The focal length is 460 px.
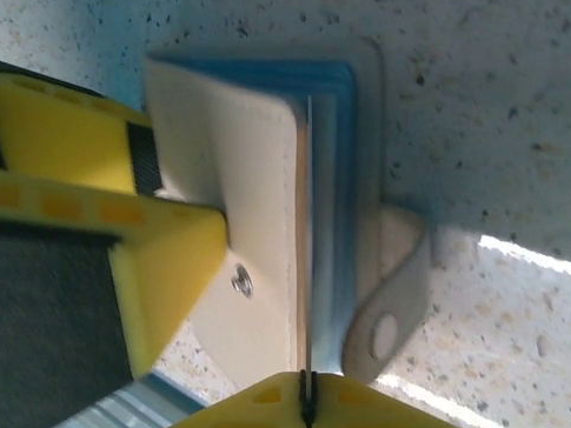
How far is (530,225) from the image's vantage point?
10.5cm

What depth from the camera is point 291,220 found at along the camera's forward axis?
9.5 centimetres

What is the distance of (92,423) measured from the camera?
342 millimetres

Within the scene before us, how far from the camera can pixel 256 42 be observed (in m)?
0.131

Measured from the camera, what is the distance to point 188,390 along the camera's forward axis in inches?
9.43

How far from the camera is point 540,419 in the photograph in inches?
4.79

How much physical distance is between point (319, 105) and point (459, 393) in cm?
9.8

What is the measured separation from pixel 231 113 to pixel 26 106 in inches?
2.93

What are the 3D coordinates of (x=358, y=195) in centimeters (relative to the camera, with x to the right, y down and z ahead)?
(1.9, -0.5, 12.0)

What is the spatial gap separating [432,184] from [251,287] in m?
0.053

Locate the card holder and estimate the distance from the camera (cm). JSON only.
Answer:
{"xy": [226, 158], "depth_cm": 11.0}

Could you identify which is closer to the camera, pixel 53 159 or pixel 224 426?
pixel 224 426

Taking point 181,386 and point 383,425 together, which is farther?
point 181,386

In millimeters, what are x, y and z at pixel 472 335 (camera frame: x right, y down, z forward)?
(52, 34, 125)

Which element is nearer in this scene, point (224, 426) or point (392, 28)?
point (224, 426)

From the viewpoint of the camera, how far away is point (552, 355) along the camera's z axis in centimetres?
11.3

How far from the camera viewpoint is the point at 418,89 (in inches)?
4.29

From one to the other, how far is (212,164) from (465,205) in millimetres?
64
